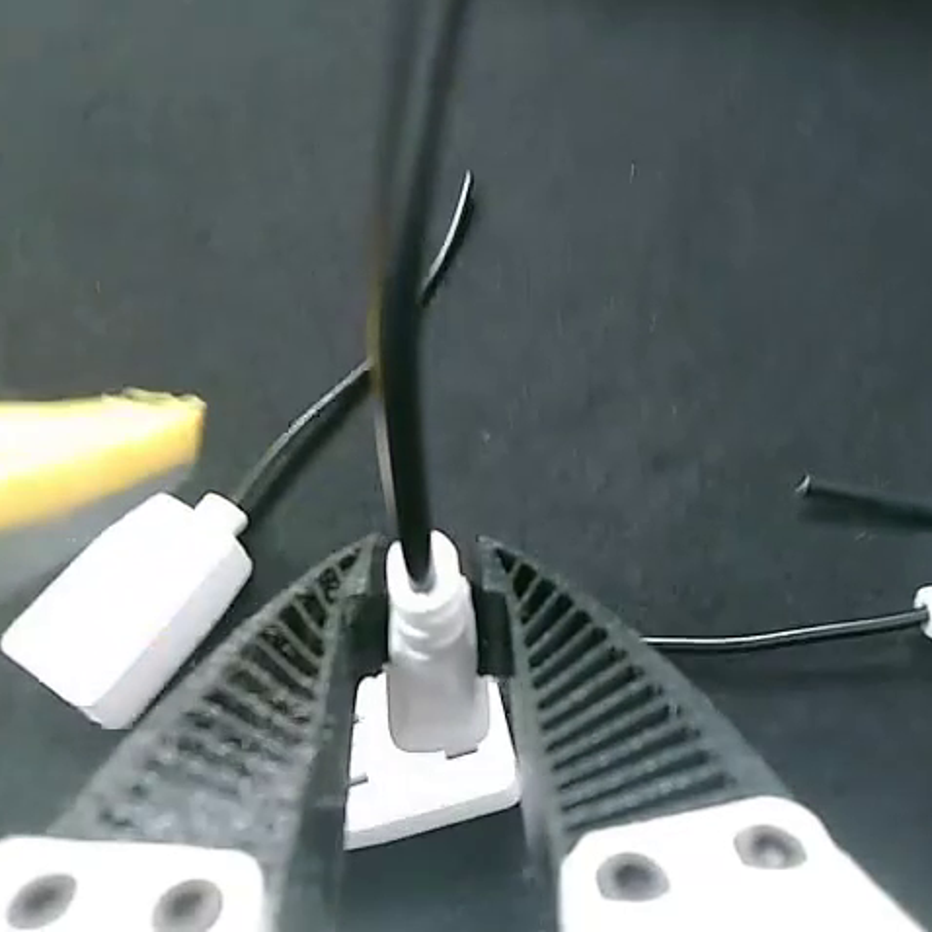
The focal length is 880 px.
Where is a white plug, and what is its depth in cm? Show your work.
Location: (429, 679)
Edge pixels: (388, 643), (476, 643)
Apparent size = 476 - 388 = 88 px
Real size ≈ 1.2 cm
Distance from the camera = focal length * real size / apparent size = 880 * 1.2 / 88 = 12.0 cm
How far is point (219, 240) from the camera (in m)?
0.28
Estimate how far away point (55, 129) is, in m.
0.32
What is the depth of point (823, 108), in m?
0.29
